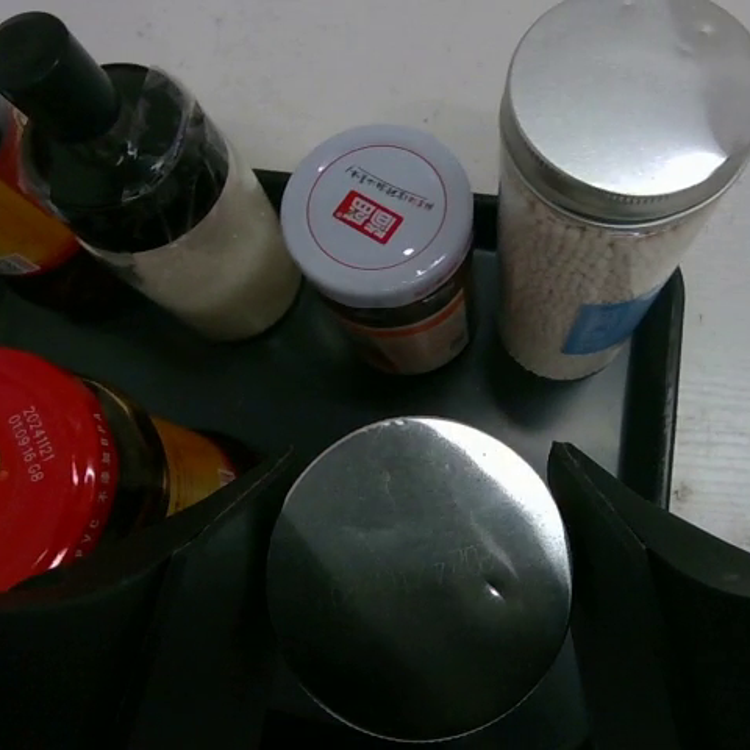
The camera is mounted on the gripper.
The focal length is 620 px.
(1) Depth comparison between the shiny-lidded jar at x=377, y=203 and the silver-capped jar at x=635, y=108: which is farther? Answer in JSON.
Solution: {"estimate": "shiny-lidded jar"}
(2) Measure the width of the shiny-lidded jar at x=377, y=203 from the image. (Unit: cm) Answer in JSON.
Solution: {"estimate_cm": 6}
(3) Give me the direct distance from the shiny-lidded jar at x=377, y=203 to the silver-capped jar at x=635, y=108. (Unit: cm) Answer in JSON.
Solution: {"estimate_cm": 9}
